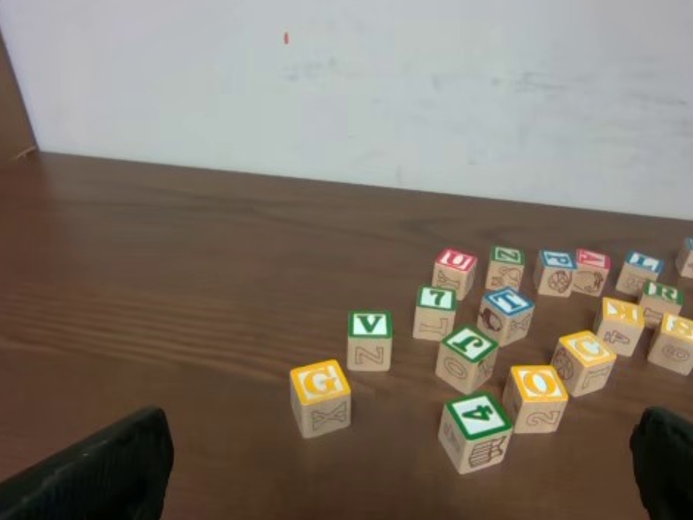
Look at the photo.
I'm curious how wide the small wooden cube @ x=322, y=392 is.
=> 0.034 meters
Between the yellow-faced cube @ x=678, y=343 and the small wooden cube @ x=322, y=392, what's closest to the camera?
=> the small wooden cube
